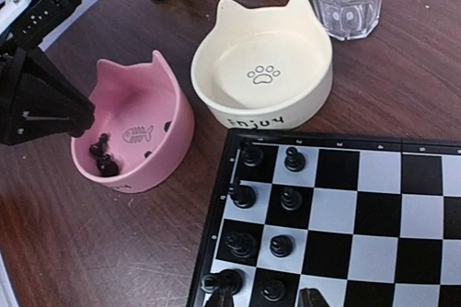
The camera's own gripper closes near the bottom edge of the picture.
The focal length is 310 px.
Input: To line the hand up with the cream cat-shaped bowl at (x=260, y=71), how far left or right, and how far up or down in centimeters?
Output: left 0.2 centimetres / up 2.7 centimetres
Input: What's the left-right separation from the fingertips to the pink bowl at (x=144, y=112) in centimeters?
Output: left 12.2 centimetres
Input: Give me the depth of the board at (x=391, y=232). I need it in centimeters.
Output: 19.4 centimetres
Input: Which side of the fingers is the board at (x=391, y=232) on, and how far over in centimeters?
Output: right 8.7 centimetres
Input: Along the gripper's axis, how far is the pink bowl at (x=144, y=112) ahead of the jaws in centimeters?
Output: 22.8 centimetres
